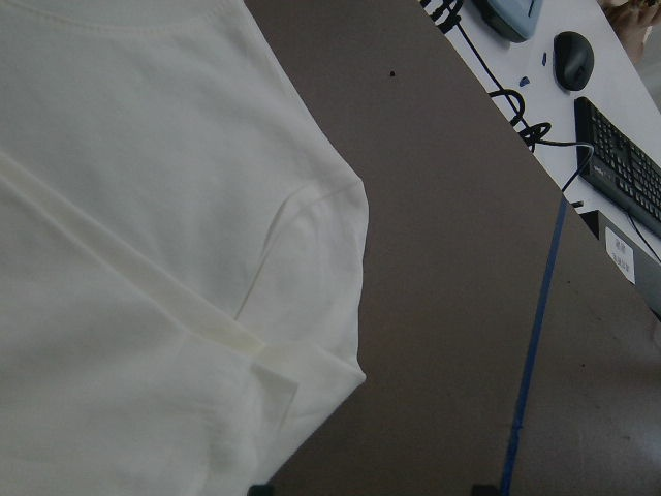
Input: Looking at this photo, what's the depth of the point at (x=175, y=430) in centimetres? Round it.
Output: 18
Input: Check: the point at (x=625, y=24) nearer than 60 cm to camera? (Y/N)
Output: N
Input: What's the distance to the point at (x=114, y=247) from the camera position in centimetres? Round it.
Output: 19
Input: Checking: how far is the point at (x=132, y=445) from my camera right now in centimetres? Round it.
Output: 18
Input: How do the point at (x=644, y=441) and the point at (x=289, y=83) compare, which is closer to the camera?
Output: point at (x=289, y=83)
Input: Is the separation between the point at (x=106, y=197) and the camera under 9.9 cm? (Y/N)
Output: N
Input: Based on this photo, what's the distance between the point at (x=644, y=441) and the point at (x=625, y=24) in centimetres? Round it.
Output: 88
